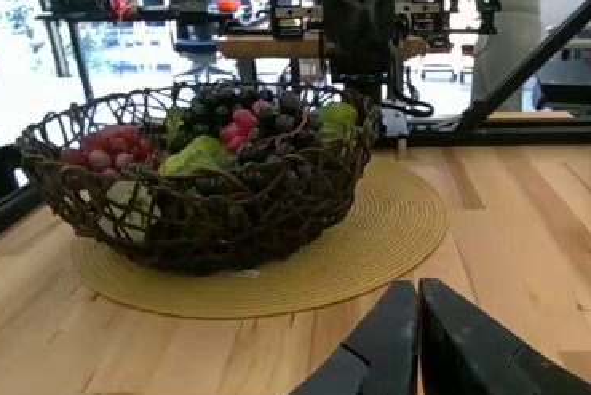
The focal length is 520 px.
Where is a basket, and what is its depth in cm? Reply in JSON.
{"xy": [222, 218], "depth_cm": 37.5}
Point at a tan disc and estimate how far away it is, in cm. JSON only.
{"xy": [388, 234], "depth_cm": 49.6}
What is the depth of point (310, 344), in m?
0.354
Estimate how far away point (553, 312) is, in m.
0.383
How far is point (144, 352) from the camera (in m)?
0.348
